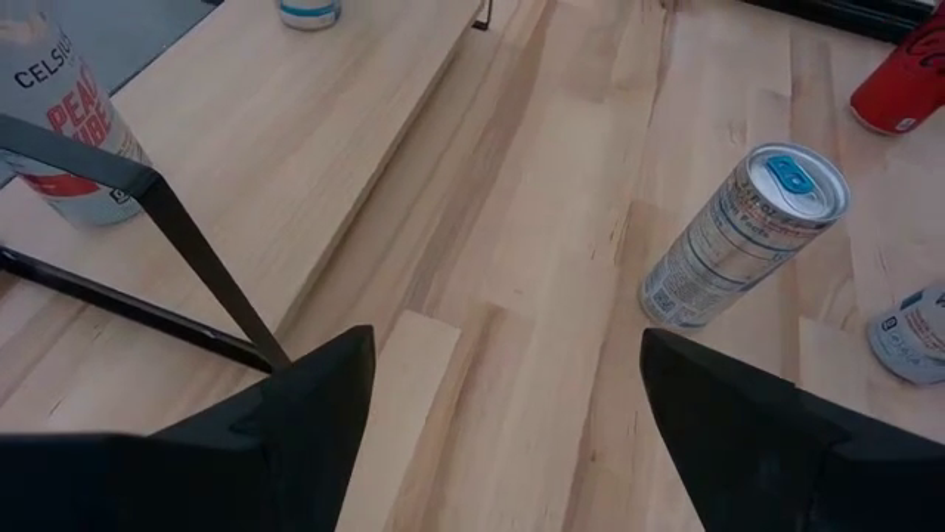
Q: Would cropping away the right half of this picture keep the white can at pixel x=907, y=330 in view?
A) no
B) yes
A: A
Q: Suppose the image is cut down the middle and the two halves trade places. Would the red bull can at pixel x=778, y=201 then sit in the left-hand half?
A) yes
B) no
A: A
